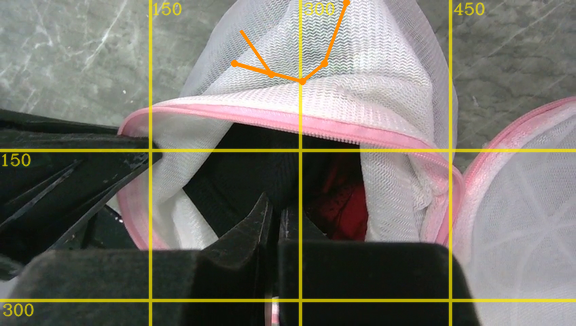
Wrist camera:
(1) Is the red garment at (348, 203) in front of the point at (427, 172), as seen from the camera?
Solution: no
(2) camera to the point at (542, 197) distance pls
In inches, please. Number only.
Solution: 6.6
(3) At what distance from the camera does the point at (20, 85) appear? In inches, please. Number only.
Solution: 11.8
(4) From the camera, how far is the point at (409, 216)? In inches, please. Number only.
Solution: 4.7
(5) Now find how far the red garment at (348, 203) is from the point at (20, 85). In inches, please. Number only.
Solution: 14.0
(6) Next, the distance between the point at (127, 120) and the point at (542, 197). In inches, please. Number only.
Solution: 9.1
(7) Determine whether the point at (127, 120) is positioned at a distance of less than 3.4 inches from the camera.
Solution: no
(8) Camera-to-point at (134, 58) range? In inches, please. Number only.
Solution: 9.8
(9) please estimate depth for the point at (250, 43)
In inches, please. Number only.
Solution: 5.2
